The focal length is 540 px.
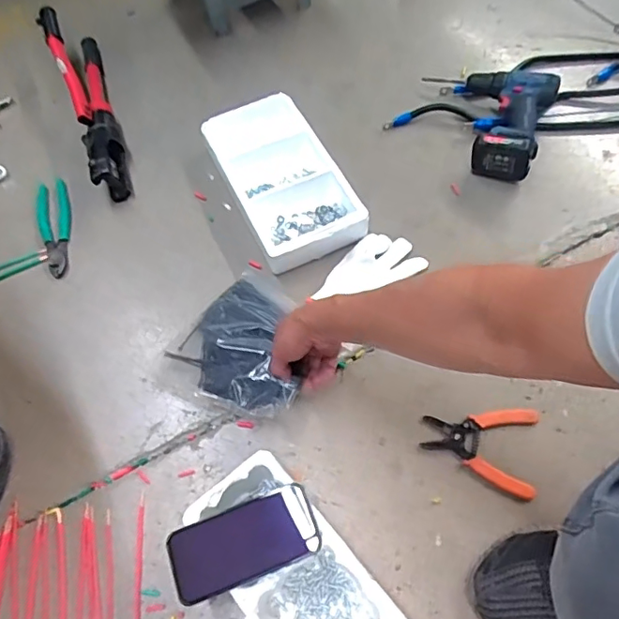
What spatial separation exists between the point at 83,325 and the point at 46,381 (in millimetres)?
96

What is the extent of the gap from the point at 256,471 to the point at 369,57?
84.6cm

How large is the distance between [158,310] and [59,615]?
41.0cm

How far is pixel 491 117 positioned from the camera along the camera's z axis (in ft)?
3.184

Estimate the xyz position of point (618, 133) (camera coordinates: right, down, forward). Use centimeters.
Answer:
(53.7, -30.6, 93.4)

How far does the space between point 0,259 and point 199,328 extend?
1.278 feet

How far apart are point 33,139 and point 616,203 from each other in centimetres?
106.0

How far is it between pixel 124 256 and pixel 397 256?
44.1 centimetres

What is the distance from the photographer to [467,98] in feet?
3.281

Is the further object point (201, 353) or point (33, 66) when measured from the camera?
point (33, 66)

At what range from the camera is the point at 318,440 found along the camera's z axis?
2.341 ft

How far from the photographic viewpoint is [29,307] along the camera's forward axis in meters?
0.831

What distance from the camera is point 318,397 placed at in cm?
73.9

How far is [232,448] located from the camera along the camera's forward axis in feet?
2.349

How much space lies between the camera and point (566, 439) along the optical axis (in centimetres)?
69.6

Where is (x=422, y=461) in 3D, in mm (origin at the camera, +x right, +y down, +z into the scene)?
(146, 196, 692)

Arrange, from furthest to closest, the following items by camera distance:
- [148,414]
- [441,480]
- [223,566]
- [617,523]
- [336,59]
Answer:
[336,59] > [148,414] > [441,480] > [223,566] > [617,523]

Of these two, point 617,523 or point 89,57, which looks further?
point 89,57

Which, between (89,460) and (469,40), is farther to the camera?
(469,40)

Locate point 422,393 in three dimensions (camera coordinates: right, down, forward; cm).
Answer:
(15.6, 11.6, 74.0)

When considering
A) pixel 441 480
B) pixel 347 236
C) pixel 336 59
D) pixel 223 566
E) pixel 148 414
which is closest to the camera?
pixel 223 566

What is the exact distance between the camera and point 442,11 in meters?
1.147

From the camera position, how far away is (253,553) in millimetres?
576
